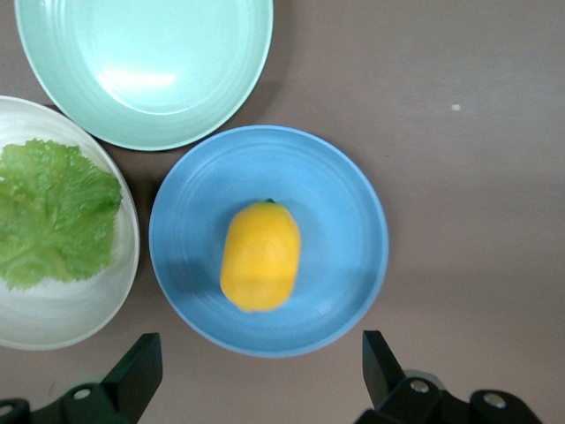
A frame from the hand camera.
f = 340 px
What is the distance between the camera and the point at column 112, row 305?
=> 30.3cm
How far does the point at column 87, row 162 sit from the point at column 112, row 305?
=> 12.7cm
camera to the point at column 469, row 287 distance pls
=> 30.4cm
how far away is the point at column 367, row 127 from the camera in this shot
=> 28.4cm
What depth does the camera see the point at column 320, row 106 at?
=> 28.3cm
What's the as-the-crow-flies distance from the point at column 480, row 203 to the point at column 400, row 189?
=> 6.9cm
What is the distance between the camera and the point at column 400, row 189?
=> 29.2cm
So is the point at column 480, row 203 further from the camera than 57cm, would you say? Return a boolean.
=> false
